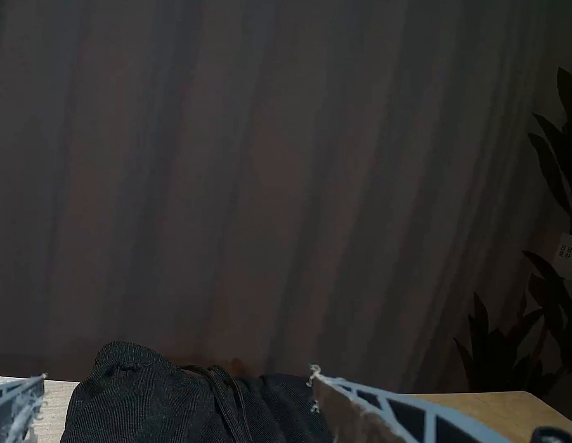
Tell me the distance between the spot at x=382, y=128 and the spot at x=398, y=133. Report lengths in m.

0.05

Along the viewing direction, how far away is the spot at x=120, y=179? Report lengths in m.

0.97

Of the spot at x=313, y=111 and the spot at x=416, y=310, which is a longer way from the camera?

spot at x=416, y=310

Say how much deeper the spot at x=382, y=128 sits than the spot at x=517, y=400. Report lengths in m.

0.53

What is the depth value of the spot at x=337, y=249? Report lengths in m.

1.22

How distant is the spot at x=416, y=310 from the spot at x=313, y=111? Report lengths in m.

0.73

